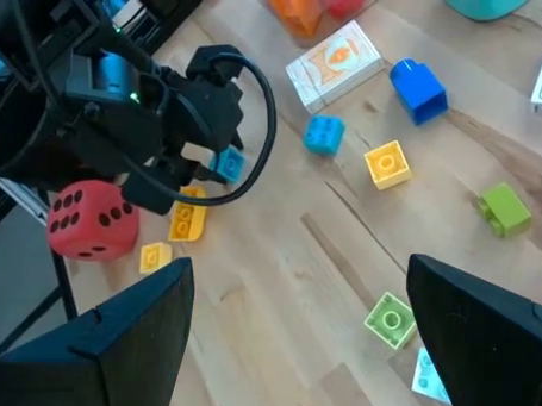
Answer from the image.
To tow the green block at pixel (388, 322) toward the nearer side edge of the picture, do you pull it right?
yes
To group a napkin with the green block at pixel (388, 322), which side of the photo, right or left, should it be placed on?
right
